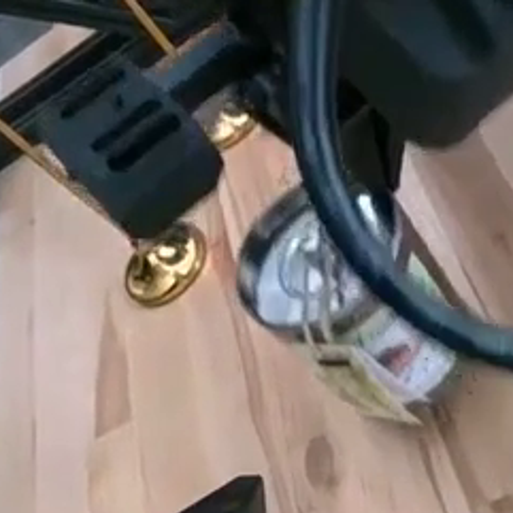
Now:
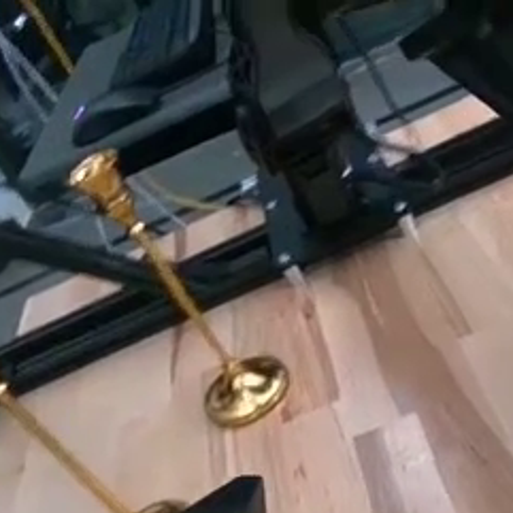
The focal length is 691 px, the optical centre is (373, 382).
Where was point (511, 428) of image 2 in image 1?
hidden
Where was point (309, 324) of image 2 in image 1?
hidden
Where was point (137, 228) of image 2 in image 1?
out of view
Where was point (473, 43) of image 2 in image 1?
moved
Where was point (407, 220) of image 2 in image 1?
out of view
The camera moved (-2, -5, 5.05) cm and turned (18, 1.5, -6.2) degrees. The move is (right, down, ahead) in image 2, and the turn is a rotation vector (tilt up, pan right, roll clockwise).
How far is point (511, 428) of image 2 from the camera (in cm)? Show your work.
Match in image 1: hidden, so can't triangulate
Depth by eye: about 40.3 cm
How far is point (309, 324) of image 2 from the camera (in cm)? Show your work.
Match in image 1: hidden, so can't triangulate
Depth by eye: about 54.6 cm
